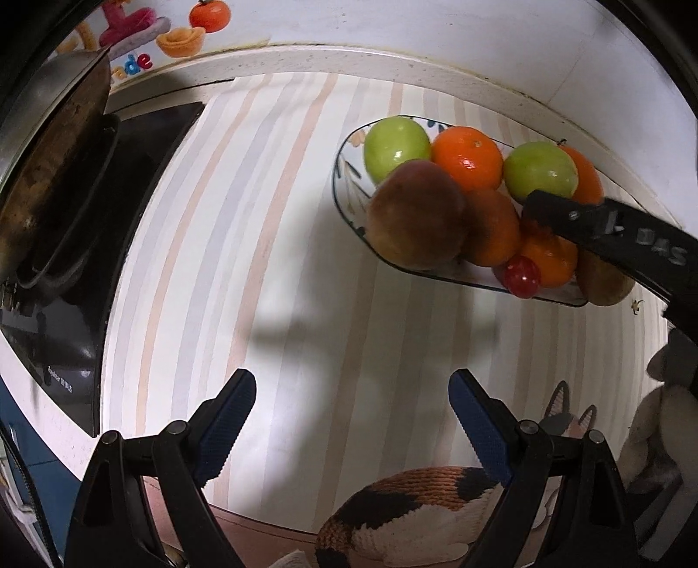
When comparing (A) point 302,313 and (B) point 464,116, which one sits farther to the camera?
(B) point 464,116

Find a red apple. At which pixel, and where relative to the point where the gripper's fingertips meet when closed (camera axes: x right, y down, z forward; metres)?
(415, 221), offset (0.032, -0.071, -0.006)

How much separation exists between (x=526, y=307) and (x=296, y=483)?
235 millimetres

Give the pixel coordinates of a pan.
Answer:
(48, 144)

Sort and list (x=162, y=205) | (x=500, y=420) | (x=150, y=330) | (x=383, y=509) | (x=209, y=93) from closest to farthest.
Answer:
1. (x=500, y=420)
2. (x=383, y=509)
3. (x=150, y=330)
4. (x=162, y=205)
5. (x=209, y=93)

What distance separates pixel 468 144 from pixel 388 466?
9.69 inches

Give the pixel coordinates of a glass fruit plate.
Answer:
(349,175)

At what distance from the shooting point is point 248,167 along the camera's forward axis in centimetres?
21.5

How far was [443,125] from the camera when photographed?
0.20 meters

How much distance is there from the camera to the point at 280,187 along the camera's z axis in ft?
0.69

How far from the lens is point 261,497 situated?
0.15 meters

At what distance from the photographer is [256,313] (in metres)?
0.19

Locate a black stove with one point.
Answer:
[66,262]

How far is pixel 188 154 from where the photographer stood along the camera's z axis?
8.63 inches

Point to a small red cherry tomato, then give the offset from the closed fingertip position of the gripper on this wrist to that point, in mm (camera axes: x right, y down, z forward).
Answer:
(521, 276), offset (115, -47, 23)

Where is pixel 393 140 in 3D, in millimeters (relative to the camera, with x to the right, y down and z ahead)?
(29, -107, 161)

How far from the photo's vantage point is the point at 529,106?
0.23m

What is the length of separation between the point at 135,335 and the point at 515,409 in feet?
1.08

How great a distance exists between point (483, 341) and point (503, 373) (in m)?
0.03

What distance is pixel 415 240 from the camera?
12.9 centimetres

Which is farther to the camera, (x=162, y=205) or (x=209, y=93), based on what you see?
(x=209, y=93)

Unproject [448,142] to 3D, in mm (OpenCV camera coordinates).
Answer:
(75, -116, 170)
